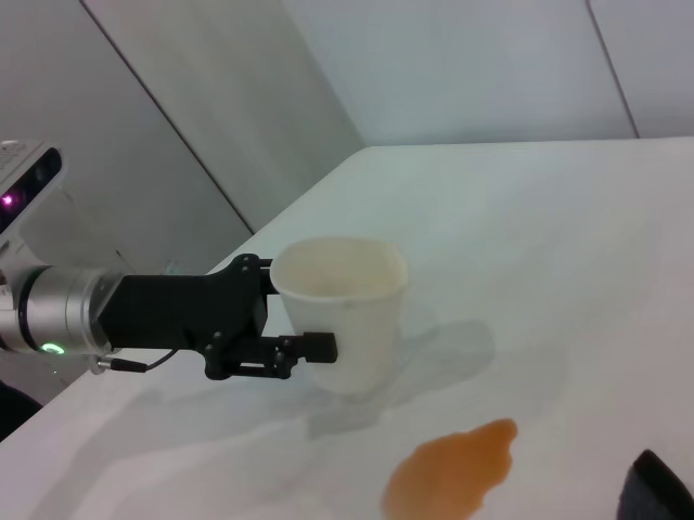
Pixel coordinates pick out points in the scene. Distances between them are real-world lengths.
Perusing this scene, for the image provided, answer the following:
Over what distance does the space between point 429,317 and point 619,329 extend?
13.9 centimetres

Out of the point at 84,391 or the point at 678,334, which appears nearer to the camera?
the point at 678,334

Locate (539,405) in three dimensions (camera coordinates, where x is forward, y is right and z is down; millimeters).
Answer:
(353, 99, 77)

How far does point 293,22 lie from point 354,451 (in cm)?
57.4

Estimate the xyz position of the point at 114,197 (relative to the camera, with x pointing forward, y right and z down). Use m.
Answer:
(1.171, -0.425, -0.114)

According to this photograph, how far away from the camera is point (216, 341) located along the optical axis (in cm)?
35.4

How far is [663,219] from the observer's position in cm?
42.7

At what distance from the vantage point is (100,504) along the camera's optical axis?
494 millimetres

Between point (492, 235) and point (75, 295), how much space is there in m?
0.307

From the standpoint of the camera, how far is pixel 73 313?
0.360 m

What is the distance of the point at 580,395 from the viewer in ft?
1.130

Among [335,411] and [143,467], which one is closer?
[335,411]

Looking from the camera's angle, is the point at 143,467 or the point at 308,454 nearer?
the point at 308,454

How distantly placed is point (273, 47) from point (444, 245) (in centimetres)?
48.4

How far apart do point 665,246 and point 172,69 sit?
2.983 feet

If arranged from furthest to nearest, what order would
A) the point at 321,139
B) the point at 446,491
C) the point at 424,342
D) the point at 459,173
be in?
the point at 321,139, the point at 459,173, the point at 424,342, the point at 446,491

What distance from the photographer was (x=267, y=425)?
1.530ft

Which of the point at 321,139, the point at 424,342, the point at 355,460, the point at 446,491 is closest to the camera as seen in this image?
the point at 446,491

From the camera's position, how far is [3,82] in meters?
1.062

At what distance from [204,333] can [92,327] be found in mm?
62

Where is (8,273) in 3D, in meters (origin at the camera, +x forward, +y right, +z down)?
(0.359, -0.187, 0.006)

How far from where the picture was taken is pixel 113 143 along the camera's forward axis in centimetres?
115.2

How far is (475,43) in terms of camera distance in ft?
1.918
